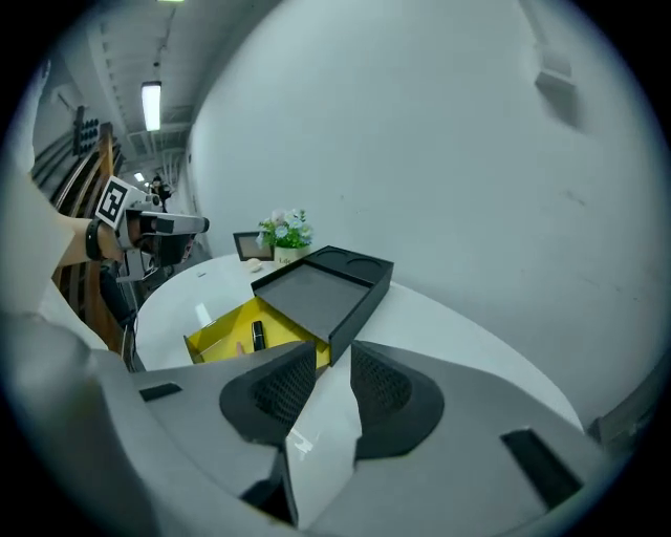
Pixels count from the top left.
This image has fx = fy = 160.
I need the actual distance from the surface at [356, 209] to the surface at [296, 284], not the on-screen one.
It comes to 281 millimeters.
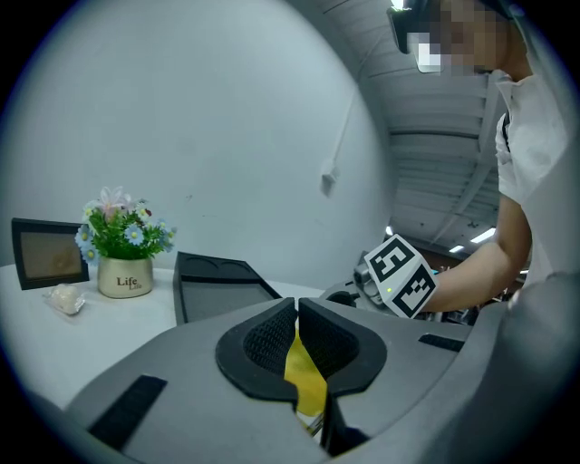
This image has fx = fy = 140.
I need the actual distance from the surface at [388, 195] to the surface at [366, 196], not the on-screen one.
It comes to 910 millimeters.
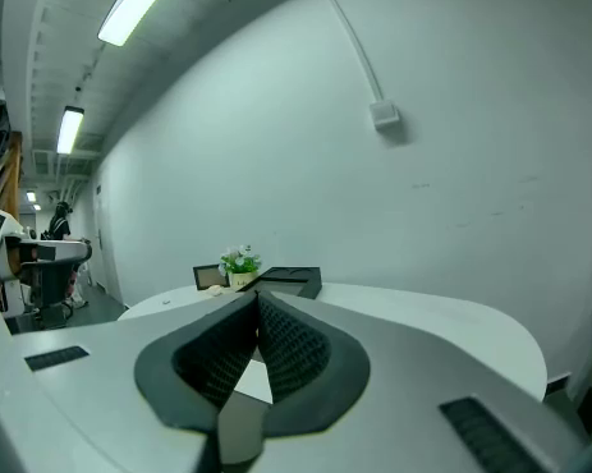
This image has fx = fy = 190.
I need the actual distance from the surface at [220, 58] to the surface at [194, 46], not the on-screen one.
It comes to 404 millimeters.
